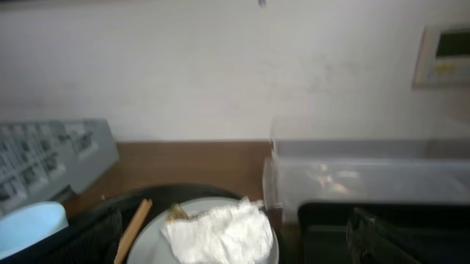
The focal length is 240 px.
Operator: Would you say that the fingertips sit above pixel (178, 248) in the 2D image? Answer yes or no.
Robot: Yes.
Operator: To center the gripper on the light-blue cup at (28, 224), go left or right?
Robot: Easy: left.
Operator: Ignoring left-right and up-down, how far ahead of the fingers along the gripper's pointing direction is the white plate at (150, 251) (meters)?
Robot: 0.153 m forward.
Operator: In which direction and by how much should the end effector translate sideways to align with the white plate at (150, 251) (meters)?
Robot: Roughly 0.113 m left.
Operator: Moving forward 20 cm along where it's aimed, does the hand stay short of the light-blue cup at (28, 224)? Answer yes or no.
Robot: no
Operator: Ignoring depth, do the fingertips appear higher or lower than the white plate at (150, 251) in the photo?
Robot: In the photo, the fingertips appear higher than the white plate at (150, 251).
